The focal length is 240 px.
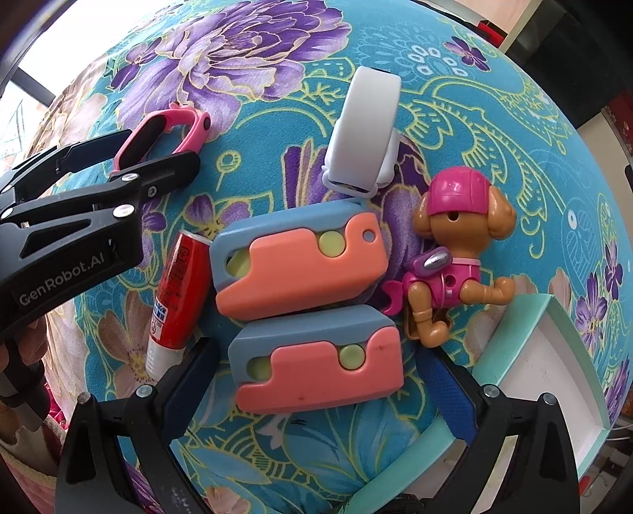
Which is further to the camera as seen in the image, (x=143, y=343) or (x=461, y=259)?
(x=143, y=343)

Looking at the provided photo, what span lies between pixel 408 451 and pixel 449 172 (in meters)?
0.136

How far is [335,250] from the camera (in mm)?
93

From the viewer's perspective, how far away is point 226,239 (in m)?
0.093

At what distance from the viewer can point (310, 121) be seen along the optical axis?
11.4 centimetres

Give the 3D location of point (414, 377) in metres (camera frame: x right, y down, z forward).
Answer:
(0.049, 0.052, 0.105)

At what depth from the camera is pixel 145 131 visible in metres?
0.098

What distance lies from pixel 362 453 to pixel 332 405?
0.046 meters

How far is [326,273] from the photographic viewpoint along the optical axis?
9.1 cm

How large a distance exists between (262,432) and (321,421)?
0.103ft

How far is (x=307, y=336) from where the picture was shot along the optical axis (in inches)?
3.61

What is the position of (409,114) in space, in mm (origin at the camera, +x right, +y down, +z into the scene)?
(55, -92, 112)

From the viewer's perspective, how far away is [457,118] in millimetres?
110

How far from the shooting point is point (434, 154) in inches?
4.39

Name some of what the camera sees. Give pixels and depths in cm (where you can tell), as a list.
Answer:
- pink band [191,120]
- red glue stick [178,292]: 9.0 cm
- mint-rimmed white box [415,462]: 8.1 cm
- white band [366,126]

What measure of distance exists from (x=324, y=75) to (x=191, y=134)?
0.287ft

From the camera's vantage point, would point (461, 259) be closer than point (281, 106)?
Yes
